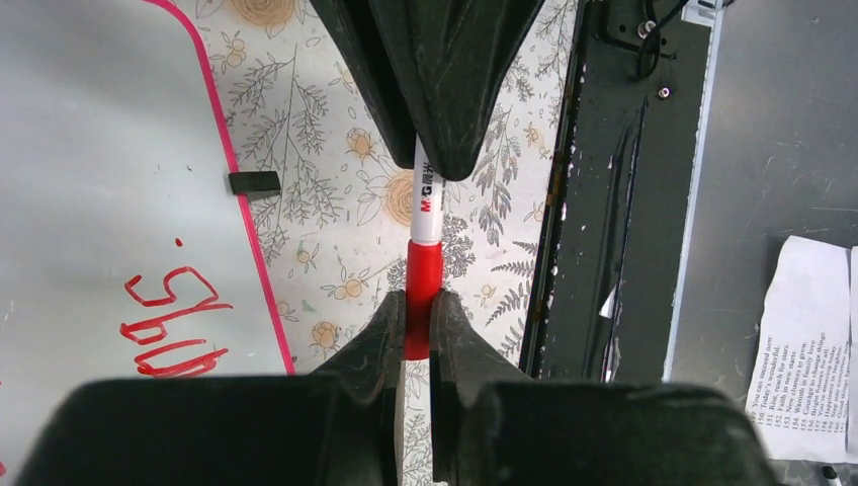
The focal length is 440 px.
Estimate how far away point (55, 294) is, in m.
0.183
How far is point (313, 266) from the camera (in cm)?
30.9
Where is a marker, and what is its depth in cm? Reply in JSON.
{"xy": [424, 267], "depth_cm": 13.7}
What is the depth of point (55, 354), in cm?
18.0
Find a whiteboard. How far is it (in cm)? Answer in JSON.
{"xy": [138, 298], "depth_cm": 21.0}
